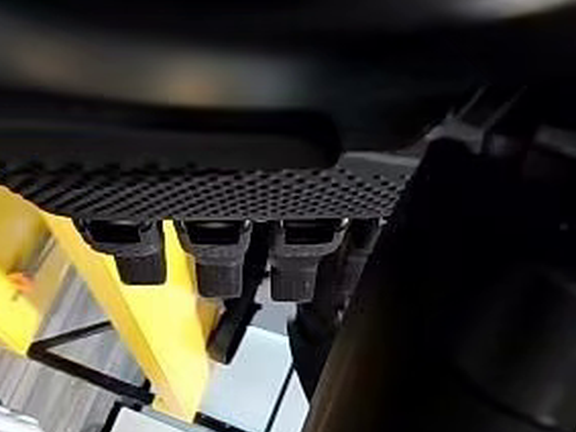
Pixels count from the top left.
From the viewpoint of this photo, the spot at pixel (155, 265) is 15.3 centimetres away.
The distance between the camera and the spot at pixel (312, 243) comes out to 12.7 centimetres.
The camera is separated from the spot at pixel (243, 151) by 6.4 centimetres.
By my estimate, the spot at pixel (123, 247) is 13.6 centimetres from the camera.
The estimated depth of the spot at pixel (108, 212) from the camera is 10.0 centimetres.
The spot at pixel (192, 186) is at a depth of 8.7 centimetres.
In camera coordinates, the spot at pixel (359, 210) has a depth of 9.6 centimetres.
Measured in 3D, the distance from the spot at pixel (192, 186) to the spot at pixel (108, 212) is 2.0 centimetres.
